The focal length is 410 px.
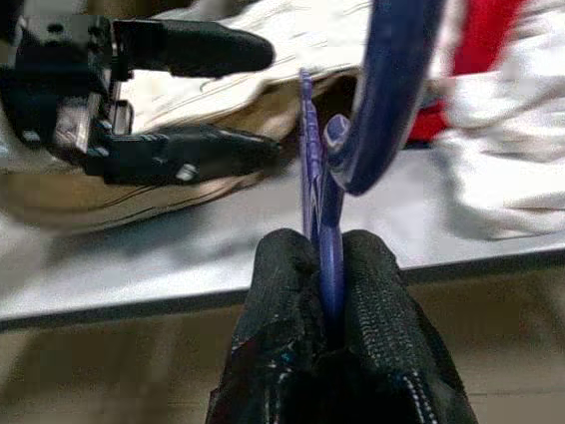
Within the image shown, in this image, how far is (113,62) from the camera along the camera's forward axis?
0.193 meters

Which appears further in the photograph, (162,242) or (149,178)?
(162,242)

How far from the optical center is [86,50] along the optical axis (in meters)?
0.166

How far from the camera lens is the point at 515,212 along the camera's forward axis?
0.202 metres

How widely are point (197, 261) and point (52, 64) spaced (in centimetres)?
14.1

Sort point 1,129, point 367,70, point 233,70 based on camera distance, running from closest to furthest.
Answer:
point 367,70
point 1,129
point 233,70

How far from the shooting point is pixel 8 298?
274 millimetres

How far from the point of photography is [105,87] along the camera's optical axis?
174 mm

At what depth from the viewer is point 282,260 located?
2.96 inches

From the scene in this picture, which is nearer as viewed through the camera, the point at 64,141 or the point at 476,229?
the point at 64,141

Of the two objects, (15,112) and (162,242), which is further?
(162,242)

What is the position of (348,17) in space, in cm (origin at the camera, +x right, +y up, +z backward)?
(4.9, 14.4, -29.7)

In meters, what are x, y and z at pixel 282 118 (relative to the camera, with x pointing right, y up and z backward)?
(0.000, 0.066, -0.286)

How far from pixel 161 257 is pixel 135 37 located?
0.450 ft

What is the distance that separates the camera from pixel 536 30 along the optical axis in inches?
11.54

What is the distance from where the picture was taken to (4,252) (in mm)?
318

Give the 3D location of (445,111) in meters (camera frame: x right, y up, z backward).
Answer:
(0.114, 0.070, -0.278)

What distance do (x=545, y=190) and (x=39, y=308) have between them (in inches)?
12.07

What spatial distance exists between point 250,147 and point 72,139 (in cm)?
7.2

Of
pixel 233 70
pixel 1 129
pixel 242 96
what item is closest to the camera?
pixel 1 129

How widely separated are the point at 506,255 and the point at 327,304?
0.173m

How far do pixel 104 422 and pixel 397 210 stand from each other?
969mm

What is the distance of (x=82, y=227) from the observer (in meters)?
0.306
